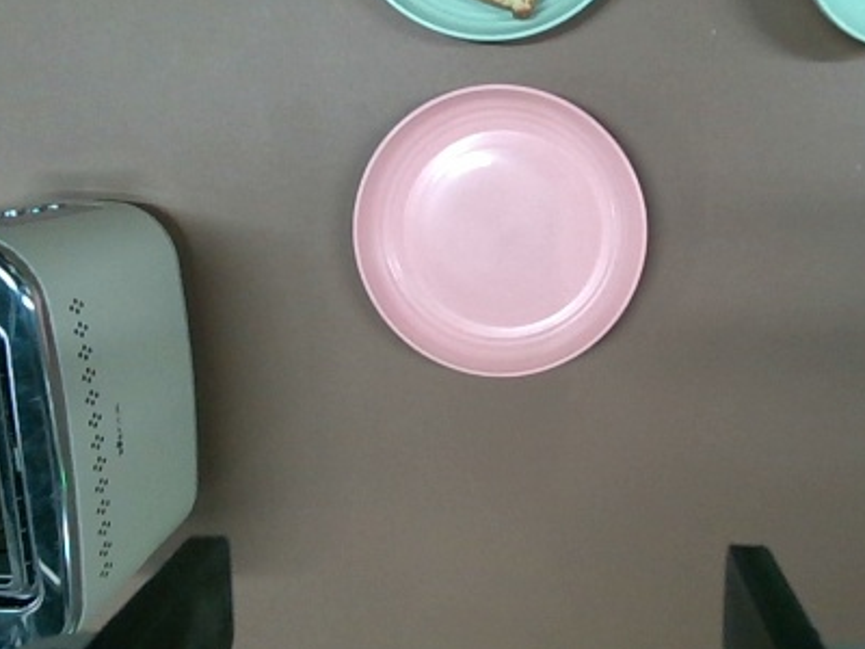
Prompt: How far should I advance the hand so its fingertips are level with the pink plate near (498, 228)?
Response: Roughly 16.9 in.

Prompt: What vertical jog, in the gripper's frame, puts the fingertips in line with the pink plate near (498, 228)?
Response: Up: 2.2 in.

